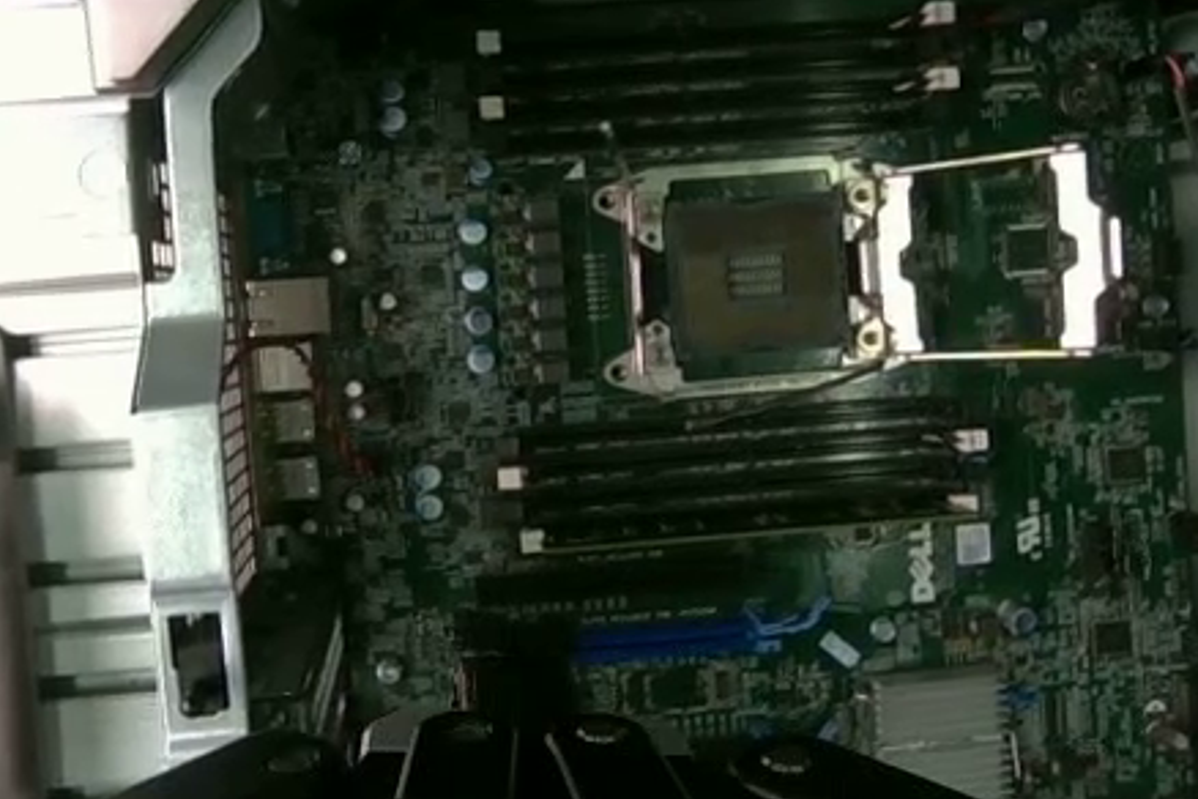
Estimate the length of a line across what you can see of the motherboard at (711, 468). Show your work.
True span ≈ 24.4 cm
Opposite edges: (690, 7), (725, 745)
Span in the image = √((725 - 690)² + (745 - 7)²) = 739 px
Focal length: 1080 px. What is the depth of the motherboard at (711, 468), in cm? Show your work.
Distance from the camera = focal length · true span / span in the image = 1080 · 24.4 / 739 = 35.7 cm
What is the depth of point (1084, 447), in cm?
35.8
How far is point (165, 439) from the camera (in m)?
0.202
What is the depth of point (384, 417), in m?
0.351
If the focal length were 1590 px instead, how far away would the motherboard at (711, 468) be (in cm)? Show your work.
Distance from the camera = focal length · true span / span in the image = 1590 · 24.4 / 739 = 52.5 cm
